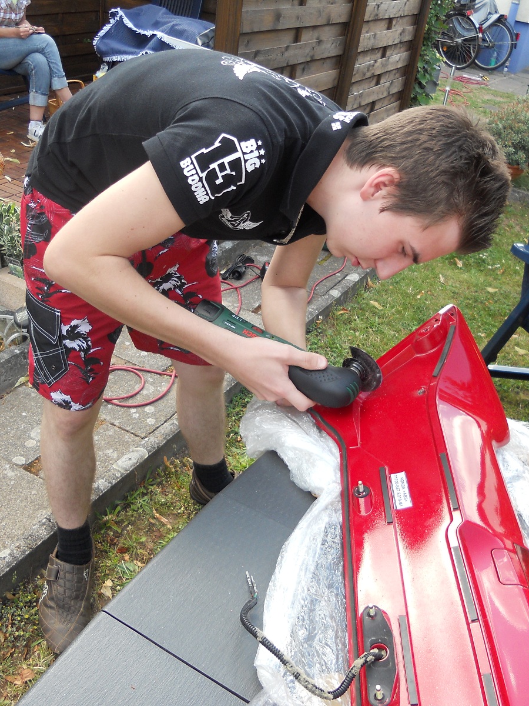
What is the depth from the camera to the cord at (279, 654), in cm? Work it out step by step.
Edge pixels: (246, 577), (386, 657)
Physical span parallel to the image plane ≈ 19.5 cm
Span in the image = √((386 − 246)² + (657 − 577)²) = 161 px
Focal length ≈ 730 px
Distance from the camera = focal length × physical span / span in the image = 730 × 19.5 / 161 = 88.4 cm
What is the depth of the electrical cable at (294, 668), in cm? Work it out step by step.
Edge pixels: (246, 576), (386, 656)
Physical span parallel to the image plane ≈ 19.5 cm
Span in the image = √((386 − 246)² + (656 − 576)²) = 161 px
Distance from the camera = focal length × physical span / span in the image = 730 × 19.5 / 161 = 88.4 cm
